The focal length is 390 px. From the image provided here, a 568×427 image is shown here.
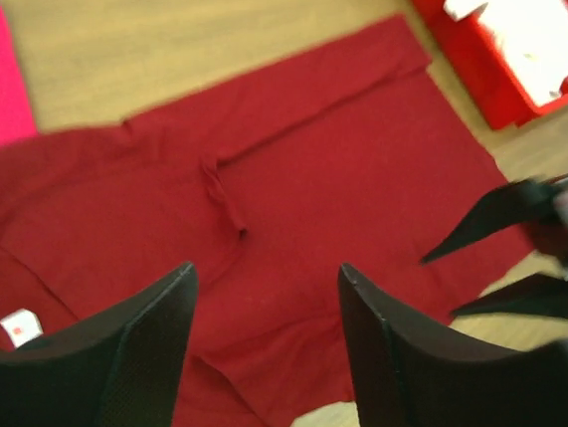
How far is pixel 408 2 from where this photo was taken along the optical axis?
2.090ft

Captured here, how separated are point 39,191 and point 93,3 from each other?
242 millimetres

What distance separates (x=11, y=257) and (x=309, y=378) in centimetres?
29.5

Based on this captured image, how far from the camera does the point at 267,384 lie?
366 millimetres

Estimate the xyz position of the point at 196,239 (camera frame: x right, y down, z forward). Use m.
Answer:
(-0.088, 0.026, 0.389)

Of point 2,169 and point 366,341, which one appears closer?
point 366,341

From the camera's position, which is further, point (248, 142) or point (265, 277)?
point (248, 142)

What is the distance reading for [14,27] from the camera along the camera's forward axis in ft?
1.33

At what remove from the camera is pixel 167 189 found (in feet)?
1.30

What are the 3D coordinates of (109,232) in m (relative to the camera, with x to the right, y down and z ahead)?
(-0.164, 0.018, 0.363)

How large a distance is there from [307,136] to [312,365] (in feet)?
0.87

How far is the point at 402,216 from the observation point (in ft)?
1.60

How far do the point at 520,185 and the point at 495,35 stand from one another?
1.463 ft

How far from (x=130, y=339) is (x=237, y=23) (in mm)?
503

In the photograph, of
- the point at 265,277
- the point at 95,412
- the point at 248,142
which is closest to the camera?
the point at 95,412

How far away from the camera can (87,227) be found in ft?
1.17

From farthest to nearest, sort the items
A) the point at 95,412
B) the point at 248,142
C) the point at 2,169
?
the point at 248,142, the point at 2,169, the point at 95,412

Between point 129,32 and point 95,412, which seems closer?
point 95,412

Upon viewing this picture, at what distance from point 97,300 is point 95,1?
0.34m

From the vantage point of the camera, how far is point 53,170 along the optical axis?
13.86 inches

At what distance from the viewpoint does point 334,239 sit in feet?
1.47

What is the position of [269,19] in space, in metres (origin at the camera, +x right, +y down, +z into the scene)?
(-0.020, -0.260, 0.525)

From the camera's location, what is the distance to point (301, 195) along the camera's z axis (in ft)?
1.48
